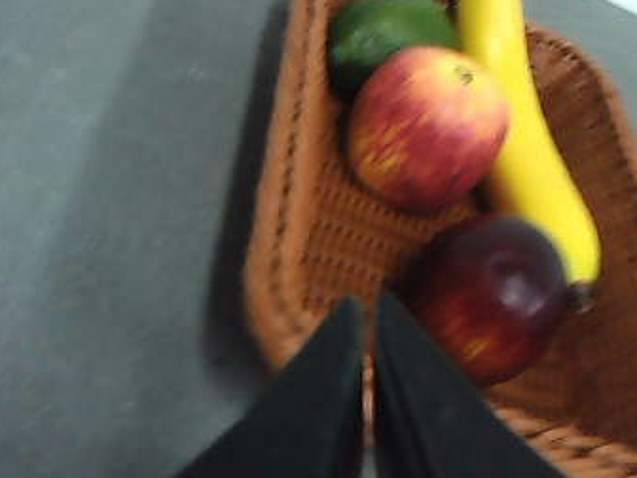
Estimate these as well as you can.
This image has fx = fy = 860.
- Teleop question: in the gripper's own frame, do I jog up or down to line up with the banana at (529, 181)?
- Go down.
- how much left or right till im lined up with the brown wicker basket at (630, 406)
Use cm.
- 10.3 cm right or so.
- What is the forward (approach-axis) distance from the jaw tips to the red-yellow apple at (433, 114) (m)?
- Still 0.236 m.
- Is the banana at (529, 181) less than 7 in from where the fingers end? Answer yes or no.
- no
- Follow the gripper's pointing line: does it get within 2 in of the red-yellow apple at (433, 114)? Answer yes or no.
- no
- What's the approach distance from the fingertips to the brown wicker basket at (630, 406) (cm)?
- 17.6 cm from the fingertips.
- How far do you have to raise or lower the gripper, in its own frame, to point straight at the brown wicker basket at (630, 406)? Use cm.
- The gripper should go 15.8 cm down.
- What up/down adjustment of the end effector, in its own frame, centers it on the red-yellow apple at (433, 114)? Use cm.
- Shift 5.6 cm down.
